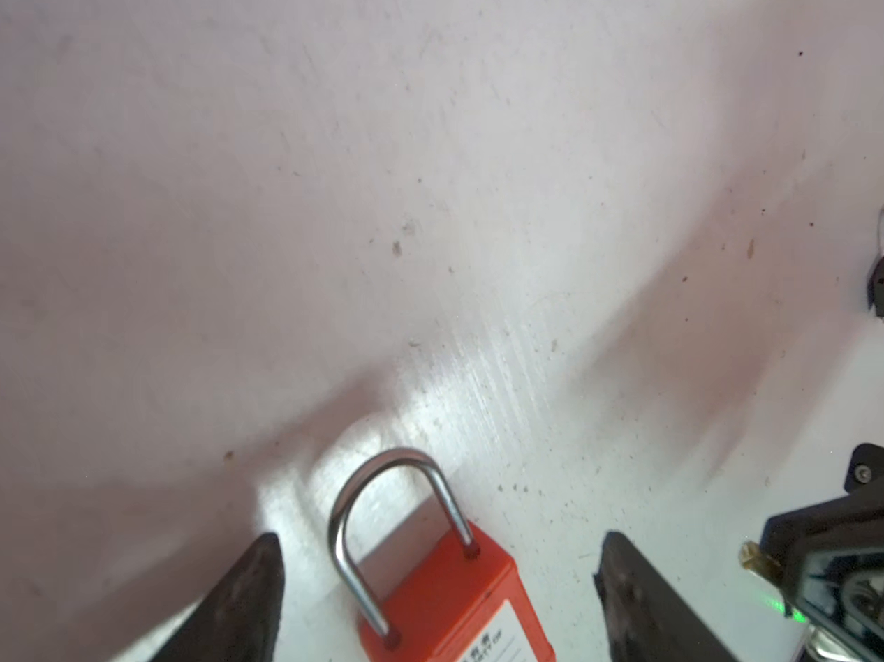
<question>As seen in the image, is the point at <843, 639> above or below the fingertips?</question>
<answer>below</answer>
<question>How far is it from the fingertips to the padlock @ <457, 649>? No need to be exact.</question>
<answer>3 cm</answer>
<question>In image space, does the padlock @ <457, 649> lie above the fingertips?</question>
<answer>no</answer>
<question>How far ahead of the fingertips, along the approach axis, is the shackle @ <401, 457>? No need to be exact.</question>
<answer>2 cm</answer>
